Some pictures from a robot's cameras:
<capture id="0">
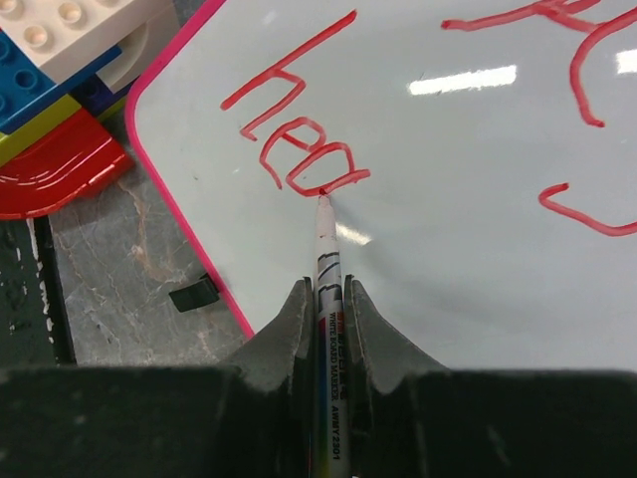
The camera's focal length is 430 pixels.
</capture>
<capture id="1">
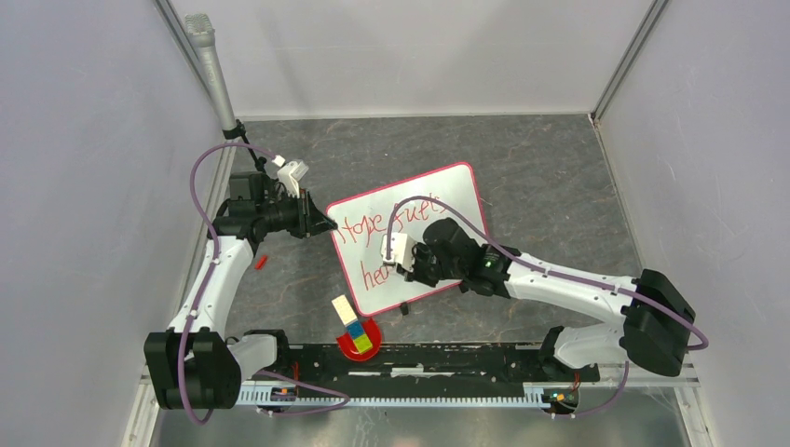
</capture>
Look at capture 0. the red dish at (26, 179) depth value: 22 cm
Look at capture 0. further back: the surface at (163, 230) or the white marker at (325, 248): the surface at (163, 230)
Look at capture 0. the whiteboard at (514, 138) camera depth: 15 cm
